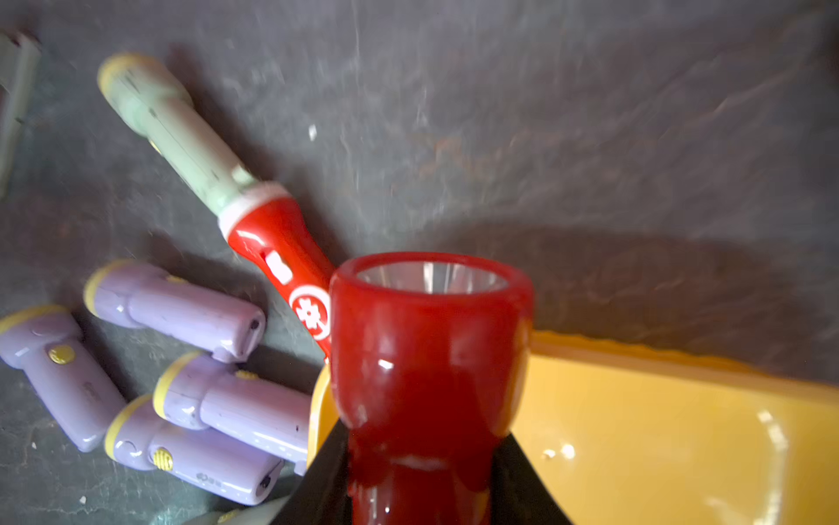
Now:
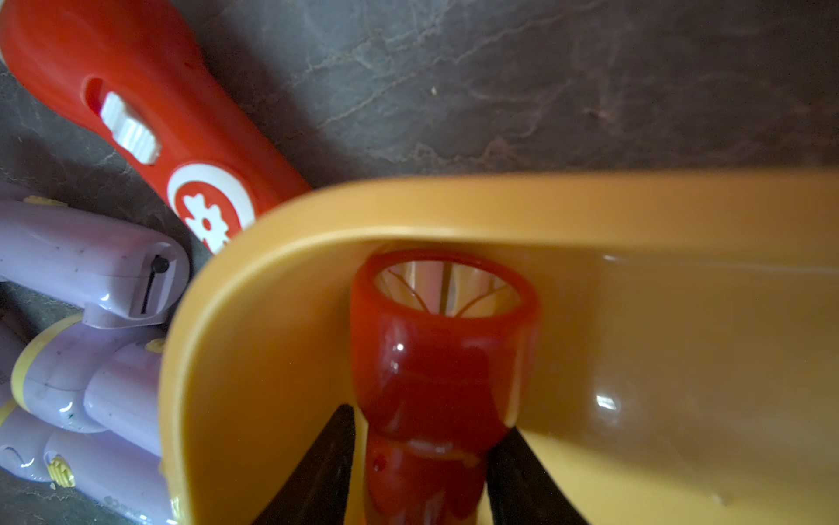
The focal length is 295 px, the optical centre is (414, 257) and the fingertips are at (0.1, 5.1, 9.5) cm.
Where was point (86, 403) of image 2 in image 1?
[201, 408]
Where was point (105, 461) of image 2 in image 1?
[199, 450]
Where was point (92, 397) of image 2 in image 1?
[207, 404]
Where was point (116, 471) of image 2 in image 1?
[208, 456]
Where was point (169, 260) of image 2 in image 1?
[259, 322]
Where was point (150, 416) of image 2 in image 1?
[249, 414]
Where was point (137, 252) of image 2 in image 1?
[248, 318]
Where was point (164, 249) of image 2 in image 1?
[258, 315]
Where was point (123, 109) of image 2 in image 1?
[279, 260]
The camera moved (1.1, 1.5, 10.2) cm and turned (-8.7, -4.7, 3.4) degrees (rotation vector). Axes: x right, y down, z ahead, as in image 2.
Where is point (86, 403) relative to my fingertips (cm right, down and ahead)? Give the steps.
In image 1: (201, 408)
Lens distortion: small
With the camera's turn undone = (201, 408) rotated by (8.7, 4.7, -3.4) degrees = (254, 359)
Parallax in x = 254 − 86 = 168 px
Pixels from centre = 254 − 414 = -160 px
Depth = (focal length × move right − pixels from centre × move ahead) ÷ parallax = (295 × 1.1 − (-160) × 10.2) ÷ 168 = (324.5 − (-1632)) ÷ 168 = 1956.5 ÷ 168 = 11.6 cm
Right of the camera ≈ -13.0 cm
Down from the camera ≈ 5.4 cm
From the fingertips = (right, down, depth) − fingertips = (-13.0, 5.4, 11.6) − (0.1, 5.1, 9.5) = (-13.1, 0.3, 2.1) cm
Would closing now pinch that exact spot? no
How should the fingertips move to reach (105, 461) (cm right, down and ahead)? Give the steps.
In image 1: (199, 450)
Lens distortion: small
With the camera's turn undone = (199, 450) rotated by (8.7, 4.7, -3.4) degrees = (258, 394)
Parallax in x = 258 − 105 = 153 px
Pixels from centre = 258 − 414 = -156 px
Depth = (focal length × move right − pixels from centre × move ahead) ÷ parallax = (295 × 1.1 − (-156) × 10.2) ÷ 153 = (324.5 − (-1591.2)) ÷ 153 = 1915.7 ÷ 153 = 12.5 cm
Right of the camera ≈ -13.1 cm
Down from the camera ≈ 8.1 cm
From the fingertips = (right, down, depth) − fingertips = (-13.1, 8.1, 12.5) − (0.1, 5.1, 9.5) = (-13.2, 3.0, 3.0) cm
Would closing now pinch that exact spot? no
